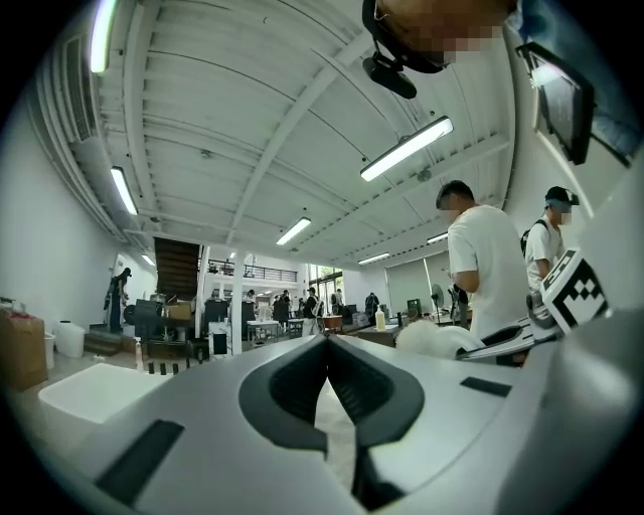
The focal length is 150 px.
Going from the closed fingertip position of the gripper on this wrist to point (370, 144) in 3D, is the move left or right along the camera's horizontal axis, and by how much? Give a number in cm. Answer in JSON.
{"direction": "right", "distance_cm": 55.9}

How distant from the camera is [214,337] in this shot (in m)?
2.384

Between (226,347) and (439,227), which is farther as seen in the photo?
(439,227)

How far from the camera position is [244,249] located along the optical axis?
369.7 centimetres

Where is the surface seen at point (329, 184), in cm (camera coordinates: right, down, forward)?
(8.0, -114.5, 219.9)

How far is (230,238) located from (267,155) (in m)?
2.416

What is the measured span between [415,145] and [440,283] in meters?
4.931

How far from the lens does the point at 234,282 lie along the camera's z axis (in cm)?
335.8

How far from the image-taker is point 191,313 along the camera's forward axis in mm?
2903

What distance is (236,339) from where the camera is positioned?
294.8 centimetres

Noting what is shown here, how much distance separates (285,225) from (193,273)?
10.484 ft

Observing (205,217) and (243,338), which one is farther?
(243,338)

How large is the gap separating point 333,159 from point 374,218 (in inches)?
70.45

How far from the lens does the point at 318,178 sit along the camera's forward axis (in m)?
2.074

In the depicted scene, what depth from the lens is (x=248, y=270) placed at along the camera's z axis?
5215 millimetres

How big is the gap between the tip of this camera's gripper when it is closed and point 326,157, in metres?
2.111

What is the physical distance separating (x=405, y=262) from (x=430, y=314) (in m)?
2.105

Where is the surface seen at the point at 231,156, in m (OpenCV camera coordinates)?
(-1.164, -1.292, 1.524)

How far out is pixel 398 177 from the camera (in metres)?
2.058

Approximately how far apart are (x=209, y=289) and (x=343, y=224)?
435.0 centimetres

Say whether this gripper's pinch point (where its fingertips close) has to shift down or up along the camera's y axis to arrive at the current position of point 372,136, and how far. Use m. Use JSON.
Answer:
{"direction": "up", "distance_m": 1.484}

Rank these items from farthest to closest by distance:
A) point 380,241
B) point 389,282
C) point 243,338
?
point 389,282 → point 380,241 → point 243,338

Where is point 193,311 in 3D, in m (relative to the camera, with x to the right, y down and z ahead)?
(-3.312, 1.341, 3.031)

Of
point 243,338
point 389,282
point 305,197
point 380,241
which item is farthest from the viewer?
point 389,282

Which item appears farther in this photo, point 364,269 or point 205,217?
point 364,269

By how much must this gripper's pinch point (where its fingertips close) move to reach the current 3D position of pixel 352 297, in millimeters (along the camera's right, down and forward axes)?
(1198, 1597, 6169)

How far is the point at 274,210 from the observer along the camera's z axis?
2717 mm
